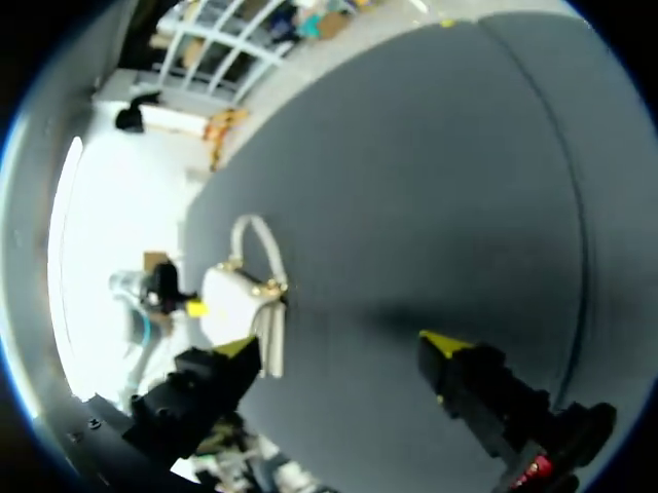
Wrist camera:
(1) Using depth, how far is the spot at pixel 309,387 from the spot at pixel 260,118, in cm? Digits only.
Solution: 262.4
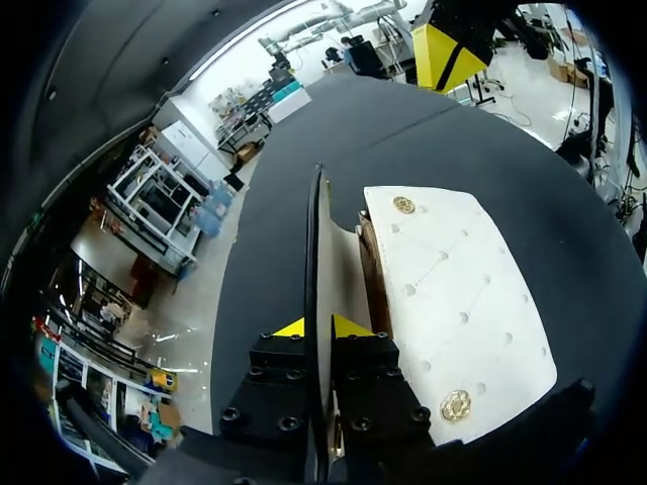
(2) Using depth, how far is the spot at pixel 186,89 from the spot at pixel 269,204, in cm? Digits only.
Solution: 633.3
